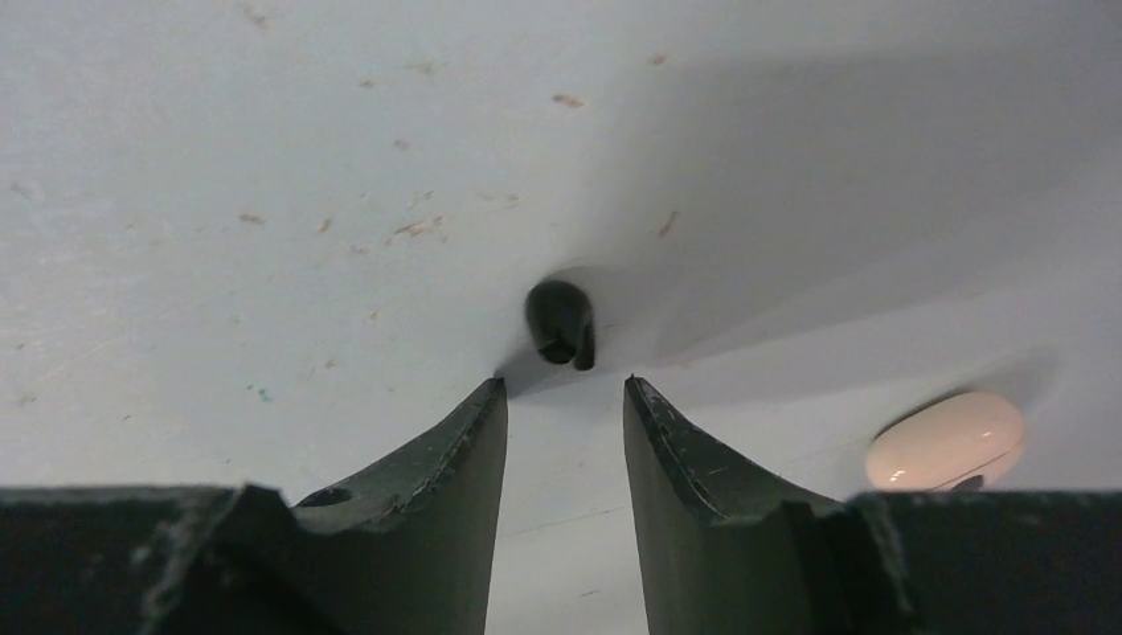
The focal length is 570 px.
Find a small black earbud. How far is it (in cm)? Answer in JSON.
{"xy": [561, 322], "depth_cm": 12.8}
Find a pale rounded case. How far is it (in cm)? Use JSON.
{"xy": [945, 442], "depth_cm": 19.3}
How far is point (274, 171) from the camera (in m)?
0.101
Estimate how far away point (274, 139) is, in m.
0.097
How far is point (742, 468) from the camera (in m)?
0.085
